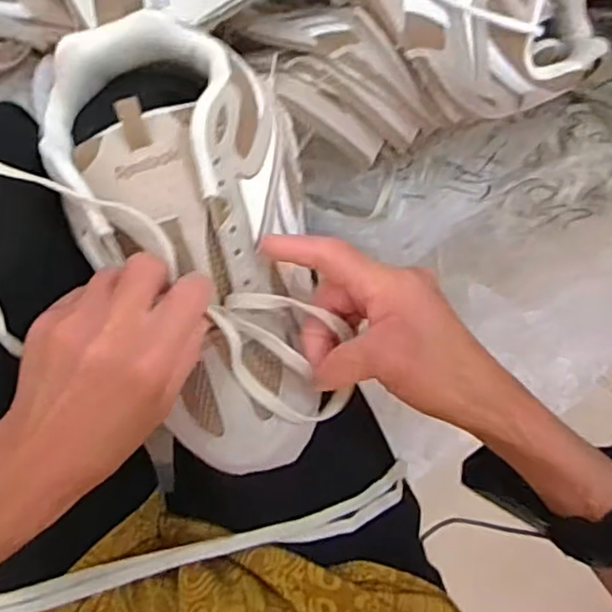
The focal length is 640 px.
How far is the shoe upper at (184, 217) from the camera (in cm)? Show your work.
Opposite edges: (108, 24), (298, 456)
True size ≈ 25.5 cm
Size in the image = √((298 - 108)² + (456 - 24)²) = 472 px
Distance = focal length × true size / size in the image = 640 × 25.5 / 472 = 34.6 cm
